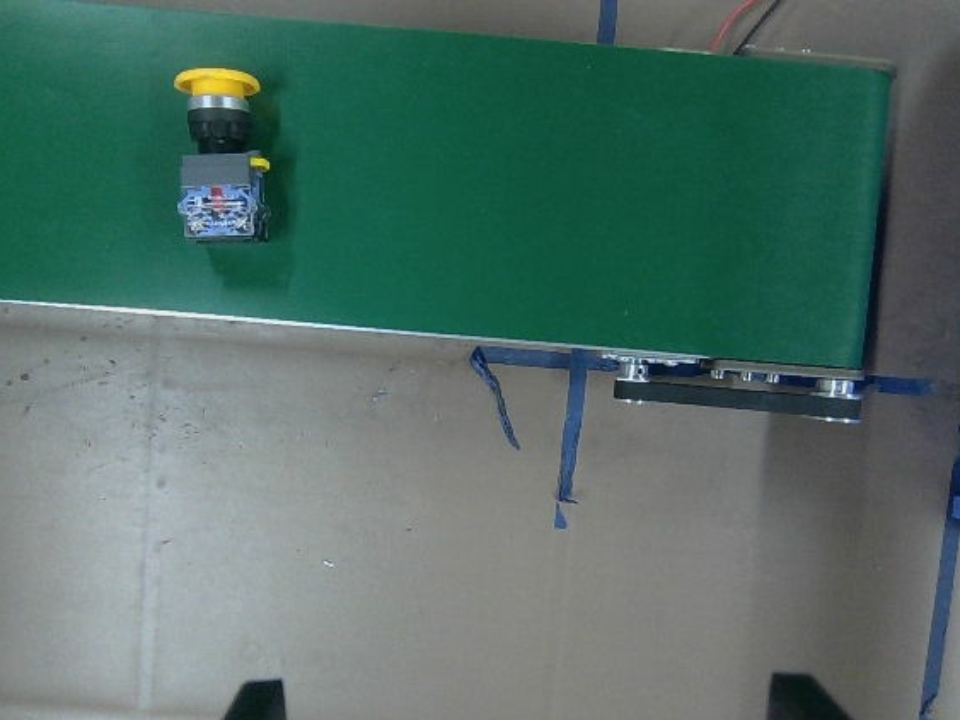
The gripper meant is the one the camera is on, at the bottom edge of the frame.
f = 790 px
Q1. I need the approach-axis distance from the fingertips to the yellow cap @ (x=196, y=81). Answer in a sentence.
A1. Moving straight along its axis, the tool tip reaches the level of the yellow cap @ (x=196, y=81) after 24.0 centimetres.

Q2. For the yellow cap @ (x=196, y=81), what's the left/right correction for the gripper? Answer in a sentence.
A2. Taken left-right from the claw, the yellow cap @ (x=196, y=81) is located 14.0 centimetres to the left.

